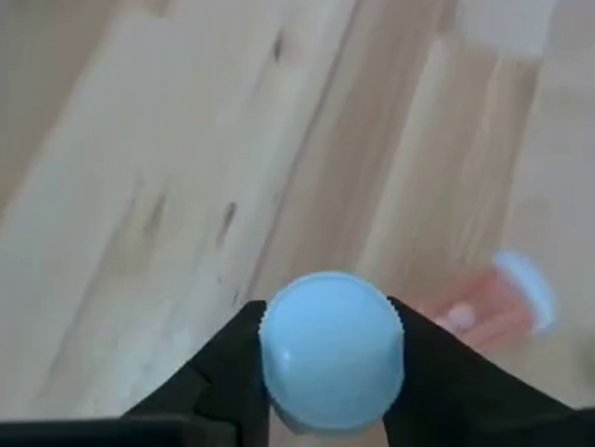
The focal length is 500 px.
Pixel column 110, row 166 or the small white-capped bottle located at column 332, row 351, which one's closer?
small white-capped bottle located at column 332, row 351
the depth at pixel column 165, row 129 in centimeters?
19.5
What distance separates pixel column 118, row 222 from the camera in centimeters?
18.1
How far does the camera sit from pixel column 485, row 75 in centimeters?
20.4
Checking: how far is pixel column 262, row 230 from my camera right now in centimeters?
18.1
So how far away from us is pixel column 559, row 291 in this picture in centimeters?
17.5
